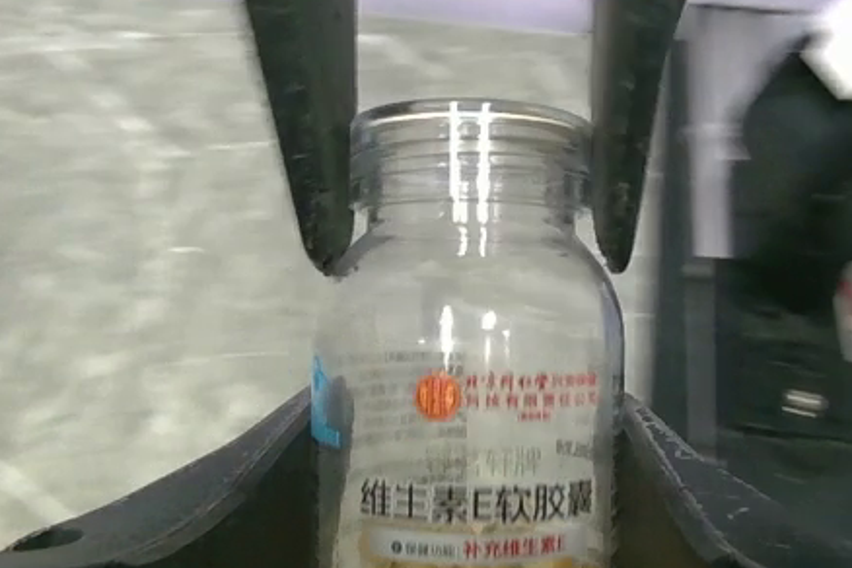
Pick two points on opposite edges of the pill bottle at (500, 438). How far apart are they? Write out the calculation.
True span: about 4.5 cm
Edge pixels: (315, 435), (614, 440)
Span in the image = sqrt((614 - 315)^2 + (440 - 435)^2) = 299 px
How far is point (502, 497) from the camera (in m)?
0.10
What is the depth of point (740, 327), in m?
0.43
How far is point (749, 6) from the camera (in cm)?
62.3
